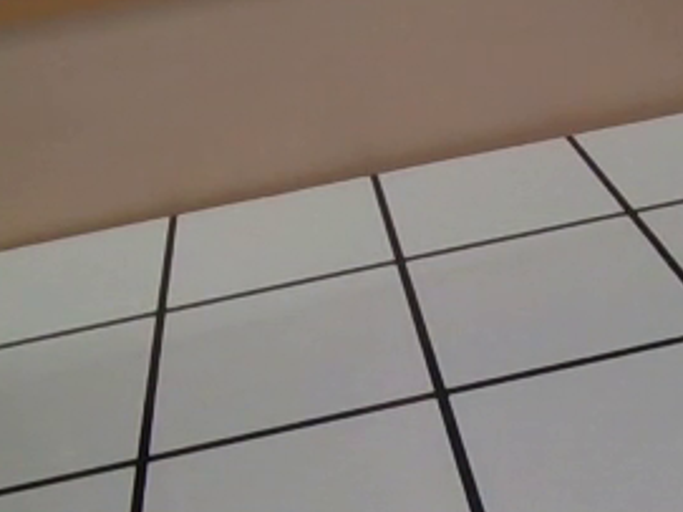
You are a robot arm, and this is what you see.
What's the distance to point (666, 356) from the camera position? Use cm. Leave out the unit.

32.1

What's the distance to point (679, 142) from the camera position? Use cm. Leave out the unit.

47.4

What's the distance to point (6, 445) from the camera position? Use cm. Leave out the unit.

35.4

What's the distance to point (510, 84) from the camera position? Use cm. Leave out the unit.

50.2

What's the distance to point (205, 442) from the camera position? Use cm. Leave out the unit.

33.2

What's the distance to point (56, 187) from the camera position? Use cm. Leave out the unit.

50.7

